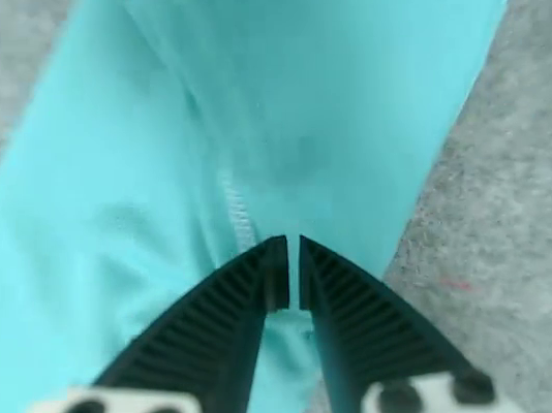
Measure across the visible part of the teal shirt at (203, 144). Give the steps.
Actual size ≈ 13.9 cm
Edge pixels: (43, 73), (401, 232)
Apparent size = √((401 − 43)² + (232 − 73)²) = 392 px
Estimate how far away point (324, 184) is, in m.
0.157
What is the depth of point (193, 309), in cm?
10.0
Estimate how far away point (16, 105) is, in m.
0.170
